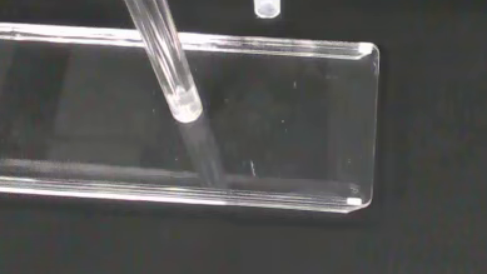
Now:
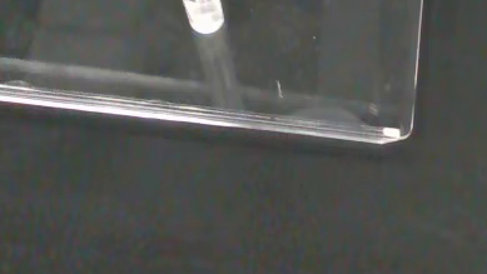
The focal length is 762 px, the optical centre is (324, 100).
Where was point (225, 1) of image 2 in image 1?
[204, 94]
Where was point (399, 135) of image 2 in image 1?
[361, 204]
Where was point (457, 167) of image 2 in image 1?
[415, 230]
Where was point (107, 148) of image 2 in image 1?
[100, 229]
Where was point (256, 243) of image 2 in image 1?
out of view
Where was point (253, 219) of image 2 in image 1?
out of view
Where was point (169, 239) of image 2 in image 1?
out of view
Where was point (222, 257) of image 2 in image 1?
out of view
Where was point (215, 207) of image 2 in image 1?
out of view
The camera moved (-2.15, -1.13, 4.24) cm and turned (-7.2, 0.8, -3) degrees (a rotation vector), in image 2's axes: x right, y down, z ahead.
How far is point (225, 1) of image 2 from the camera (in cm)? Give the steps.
In image 1: (204, 94)
Lens distortion: small
Without the rotation = (204, 94) rotated by (7.2, -0.8, 3) degrees = (195, -9)
Parallax in x = 195 − 225 = -30 px
Pixels from centre = 195 − 324 = -129 px
Depth = (focal length × move right − pixels from centre × move ahead) ÷ parallax = (762 × (-2.15) − (-129) × 4.24) ÷ (-30) = (-1638.3 − (-546.96)) ÷ (-30) = -1091.34 ÷ (-30) = 36.4 cm
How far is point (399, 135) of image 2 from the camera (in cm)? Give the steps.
In image 1: (361, 204)
Lens distortion: small
Without the rotation = (361, 204) rotated by (7.2, -0.8, 3) degrees = (347, 109)
Parallax in x = 347 − 399 = -52 px
Pixels from centre = 347 − 324 = 23 px
Depth = (focal length × move right − pixels from centre × move ahead) ÷ parallax = (762 × (-2.15) − 23 × 4.24) ÷ (-52) = (-1638.3 − 97.52) ÷ (-52) = -1735.82 ÷ (-52) = 33.4 cm
